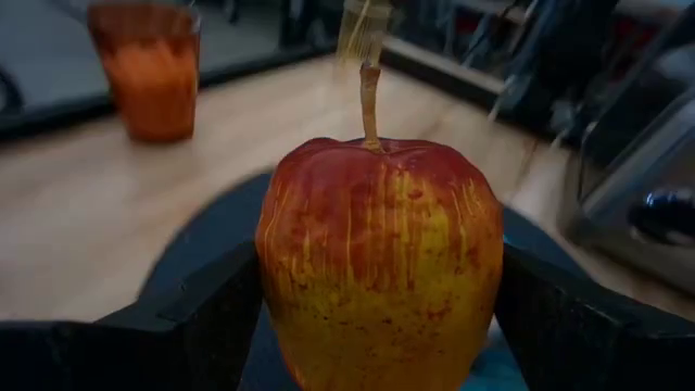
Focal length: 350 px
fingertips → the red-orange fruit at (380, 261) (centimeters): 3
